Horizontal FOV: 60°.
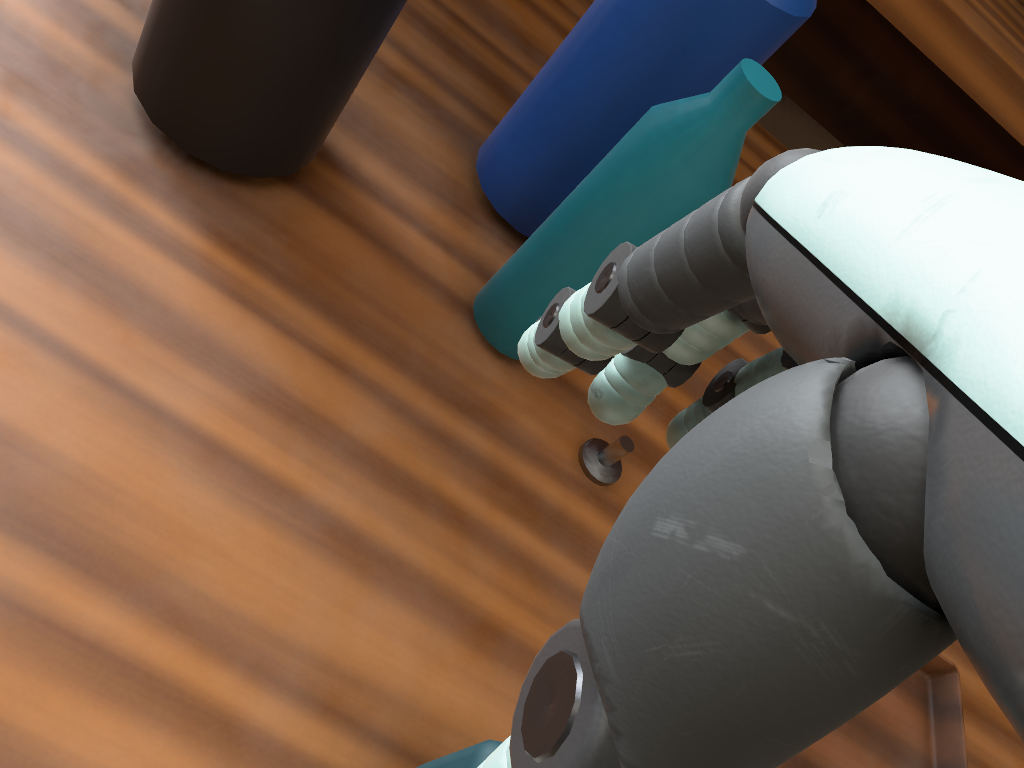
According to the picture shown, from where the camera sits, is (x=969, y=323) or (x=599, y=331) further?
(x=599, y=331)

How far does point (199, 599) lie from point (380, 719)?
0.087 m

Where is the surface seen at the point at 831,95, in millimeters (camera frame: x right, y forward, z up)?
(327, 903, 295)

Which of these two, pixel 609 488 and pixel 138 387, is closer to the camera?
pixel 138 387

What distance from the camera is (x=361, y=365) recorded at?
43.9cm

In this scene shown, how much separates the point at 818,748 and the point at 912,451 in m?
0.471

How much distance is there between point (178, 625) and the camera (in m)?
0.332

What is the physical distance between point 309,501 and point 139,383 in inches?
3.41

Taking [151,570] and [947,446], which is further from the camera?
[151,570]

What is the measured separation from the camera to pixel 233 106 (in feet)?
1.334

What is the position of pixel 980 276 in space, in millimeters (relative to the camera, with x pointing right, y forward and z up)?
(38, 73, 9)

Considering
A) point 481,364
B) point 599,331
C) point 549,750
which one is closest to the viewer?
point 549,750

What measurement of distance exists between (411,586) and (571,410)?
15.7cm

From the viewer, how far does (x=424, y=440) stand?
438 mm

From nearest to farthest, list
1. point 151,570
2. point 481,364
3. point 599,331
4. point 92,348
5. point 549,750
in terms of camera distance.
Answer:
point 549,750 → point 599,331 → point 151,570 → point 92,348 → point 481,364

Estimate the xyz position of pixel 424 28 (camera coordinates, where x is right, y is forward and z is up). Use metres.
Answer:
(-0.061, 0.612, 0.246)

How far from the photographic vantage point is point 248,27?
37.4 centimetres

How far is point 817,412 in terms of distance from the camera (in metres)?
0.076

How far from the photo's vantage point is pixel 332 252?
0.465m

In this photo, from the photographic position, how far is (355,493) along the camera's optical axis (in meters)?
0.402

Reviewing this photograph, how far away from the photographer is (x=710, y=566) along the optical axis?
0.078 metres

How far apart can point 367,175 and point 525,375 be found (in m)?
0.147

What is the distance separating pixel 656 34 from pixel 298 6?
6.99 inches
